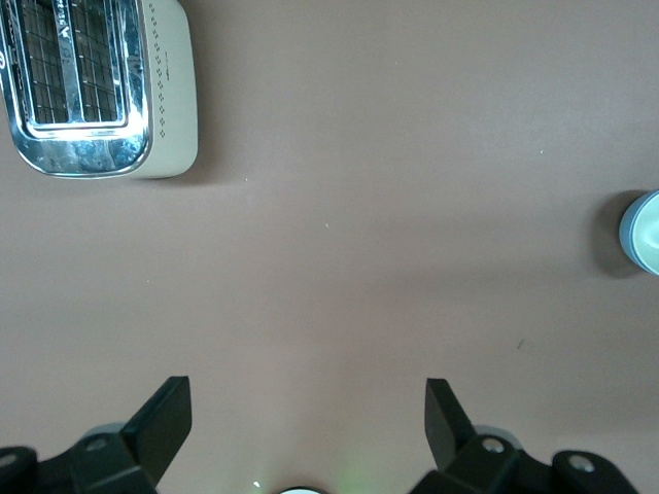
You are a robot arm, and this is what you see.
For the hand to aim right at the toaster, up or down according to its camera?
(1) down
(2) up
2
Does aligning the hand with the toaster involve moving right?
(1) No
(2) Yes
1
how much further forward from the jaw tips to the toaster
(1) 28.7 centimetres
(2) 18.5 centimetres
(3) 12.0 centimetres
1
